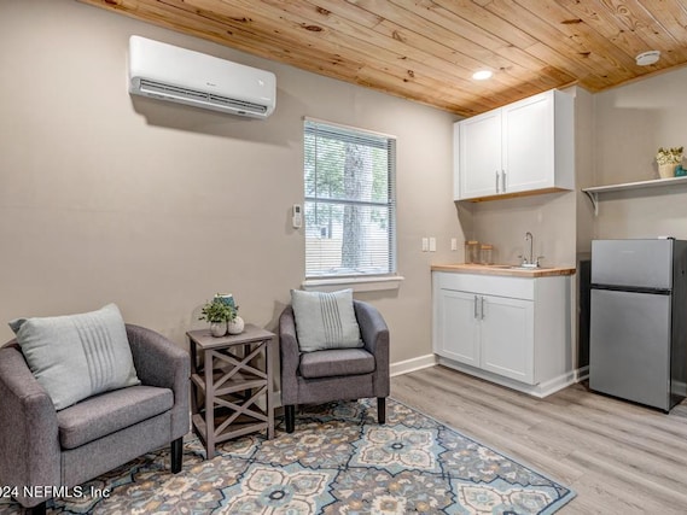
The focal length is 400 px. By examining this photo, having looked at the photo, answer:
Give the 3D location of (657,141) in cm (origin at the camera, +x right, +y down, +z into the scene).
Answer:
(255, -94, 316)

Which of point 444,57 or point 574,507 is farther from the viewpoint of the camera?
point 444,57

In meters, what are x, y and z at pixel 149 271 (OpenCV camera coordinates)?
(-1.20, 0.09, 2.52)

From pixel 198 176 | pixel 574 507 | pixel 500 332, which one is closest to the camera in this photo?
pixel 574 507

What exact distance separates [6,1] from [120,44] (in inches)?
20.1

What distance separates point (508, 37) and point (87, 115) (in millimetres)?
2652

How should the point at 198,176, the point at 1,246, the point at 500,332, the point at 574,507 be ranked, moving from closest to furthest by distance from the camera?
the point at 574,507 < the point at 1,246 < the point at 198,176 < the point at 500,332

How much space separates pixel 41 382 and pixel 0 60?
1656 millimetres

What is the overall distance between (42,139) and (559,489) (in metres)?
3.21

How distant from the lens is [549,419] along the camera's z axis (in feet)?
8.79

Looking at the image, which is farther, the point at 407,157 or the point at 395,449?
the point at 407,157

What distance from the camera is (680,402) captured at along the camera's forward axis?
2883 millimetres

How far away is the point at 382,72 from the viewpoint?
10.5ft

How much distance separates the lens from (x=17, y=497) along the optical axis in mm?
1654

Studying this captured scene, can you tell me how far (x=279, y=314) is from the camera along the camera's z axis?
3.02 metres

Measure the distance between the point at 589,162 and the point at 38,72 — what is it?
4.05 metres

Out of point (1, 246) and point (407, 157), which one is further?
point (407, 157)

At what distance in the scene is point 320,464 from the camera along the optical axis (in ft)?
7.07

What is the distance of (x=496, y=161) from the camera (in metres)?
3.62

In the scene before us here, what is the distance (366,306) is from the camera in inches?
113

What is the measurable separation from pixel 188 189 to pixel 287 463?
1.78 metres

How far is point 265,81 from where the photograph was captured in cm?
274

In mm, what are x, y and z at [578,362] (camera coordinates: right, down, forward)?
(2063, 919, 3427)
